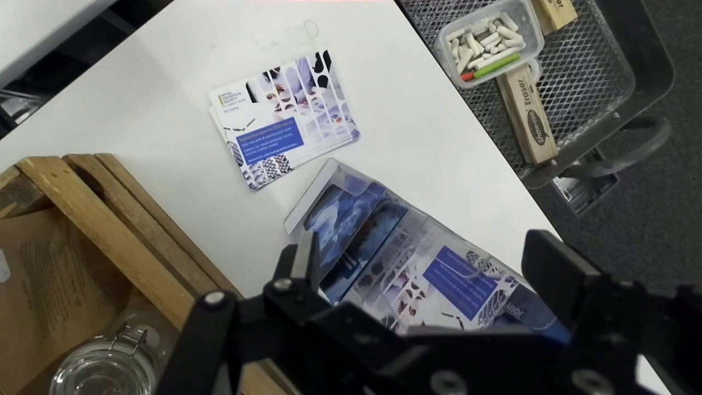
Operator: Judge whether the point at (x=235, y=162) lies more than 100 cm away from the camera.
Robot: No.
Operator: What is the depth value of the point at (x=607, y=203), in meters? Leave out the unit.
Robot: 1.31
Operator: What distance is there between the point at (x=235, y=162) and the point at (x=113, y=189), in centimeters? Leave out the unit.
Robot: 13
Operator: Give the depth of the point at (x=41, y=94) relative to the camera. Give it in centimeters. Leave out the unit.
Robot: 76
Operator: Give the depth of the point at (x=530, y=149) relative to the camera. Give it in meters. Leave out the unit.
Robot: 0.56
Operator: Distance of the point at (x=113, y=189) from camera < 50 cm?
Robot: Yes.
